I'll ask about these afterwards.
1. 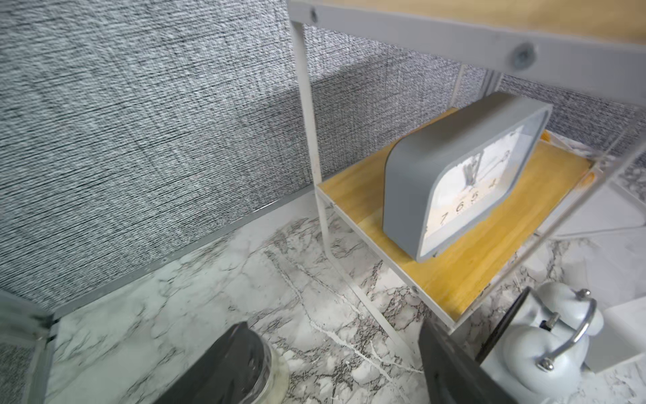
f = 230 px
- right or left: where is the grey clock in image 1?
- Right
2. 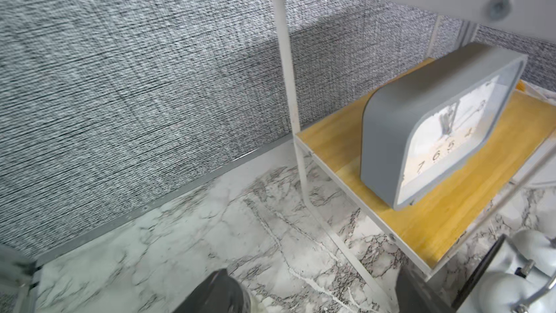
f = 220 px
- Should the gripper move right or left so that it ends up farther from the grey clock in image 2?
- Left
